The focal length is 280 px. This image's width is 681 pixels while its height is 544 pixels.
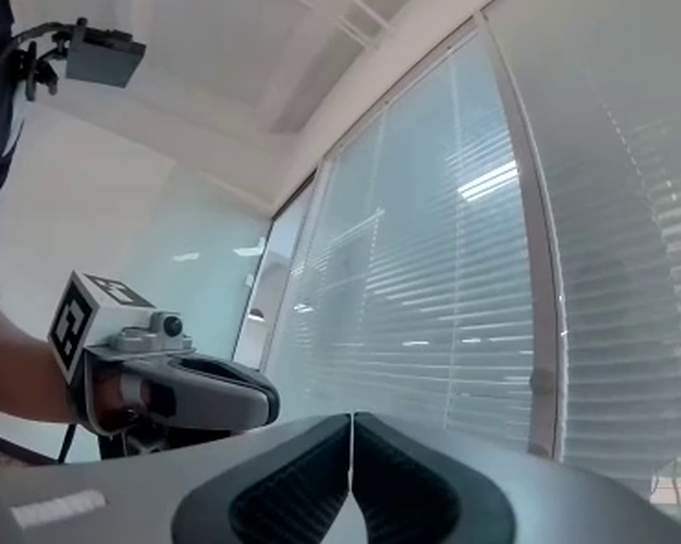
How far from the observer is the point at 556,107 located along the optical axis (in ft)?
1.266

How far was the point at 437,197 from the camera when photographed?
0.618m

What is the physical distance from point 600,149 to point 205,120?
2846 millimetres

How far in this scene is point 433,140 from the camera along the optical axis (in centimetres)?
70.1

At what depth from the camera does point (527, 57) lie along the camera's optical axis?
1.548ft

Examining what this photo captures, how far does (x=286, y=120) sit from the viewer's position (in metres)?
2.505

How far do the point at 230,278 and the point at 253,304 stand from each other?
0.805 ft

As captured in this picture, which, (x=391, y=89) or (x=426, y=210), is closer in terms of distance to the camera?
(x=426, y=210)

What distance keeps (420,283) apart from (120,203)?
197.4 centimetres

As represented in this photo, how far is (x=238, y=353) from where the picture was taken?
187.2 cm

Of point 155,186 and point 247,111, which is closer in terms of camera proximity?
point 155,186

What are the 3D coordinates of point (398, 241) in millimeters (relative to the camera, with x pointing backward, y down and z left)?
(-693, -78, -146)

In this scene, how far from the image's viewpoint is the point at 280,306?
1197mm

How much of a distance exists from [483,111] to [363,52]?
70.70 inches

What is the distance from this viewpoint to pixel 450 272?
511mm

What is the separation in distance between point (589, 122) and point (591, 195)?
5.80 inches

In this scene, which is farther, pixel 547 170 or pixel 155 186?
pixel 155 186

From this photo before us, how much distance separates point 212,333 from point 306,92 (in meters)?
2.121

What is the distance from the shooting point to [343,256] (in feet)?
3.027

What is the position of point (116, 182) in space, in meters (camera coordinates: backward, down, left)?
(-1.572, -0.605, 1.511)

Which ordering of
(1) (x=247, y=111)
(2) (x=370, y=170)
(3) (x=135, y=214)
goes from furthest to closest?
(1) (x=247, y=111) → (3) (x=135, y=214) → (2) (x=370, y=170)

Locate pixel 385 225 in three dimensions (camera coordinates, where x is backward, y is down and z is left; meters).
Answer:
(-0.770, -0.133, -0.126)

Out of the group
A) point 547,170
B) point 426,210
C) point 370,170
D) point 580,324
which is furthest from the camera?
point 370,170
